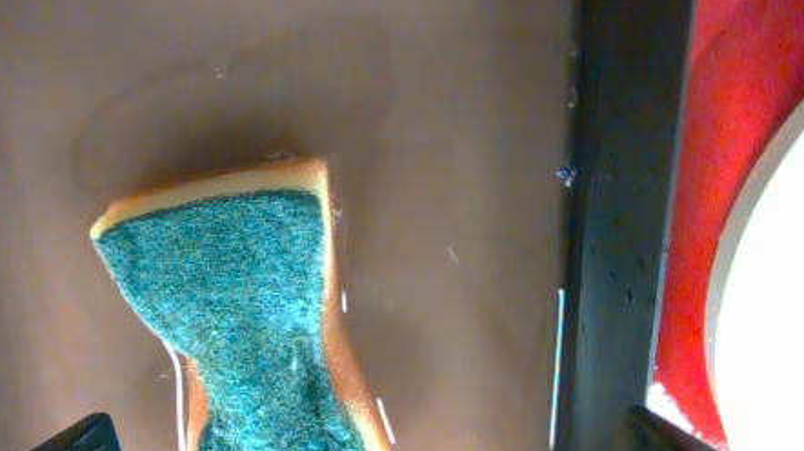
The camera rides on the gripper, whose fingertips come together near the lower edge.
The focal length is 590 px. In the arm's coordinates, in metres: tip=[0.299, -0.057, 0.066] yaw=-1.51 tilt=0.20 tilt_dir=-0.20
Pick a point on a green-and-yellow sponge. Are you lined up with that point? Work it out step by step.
Green-and-yellow sponge: at (251, 342)
Spot straight below the gripper: (355, 289)
Gap right in the image ≈ -0.024 m
Gap up in the image ≈ -0.004 m
Image right, in the arm's axes = (cos(yaw), sin(yaw)) = (cos(-1.51), sin(-1.51)) = (0.061, -0.998)
Image up, in the arm's axes = (-sin(yaw), cos(yaw)) = (0.998, 0.061)
Move = gap right · image right + gap up · image up = -0.024 · (0.061, -0.998) + (-0.004) · (0.998, 0.061) = (-0.005, 0.024) m
Target = tip + move = (0.299, -0.057) + (-0.005, 0.024) = (0.294, -0.033) m
Distance to move = √((-0.005)² + 0.024²) = 0.025 m
Lined up (within 0.02 m)? 0.025 ≥ 0.02, so no
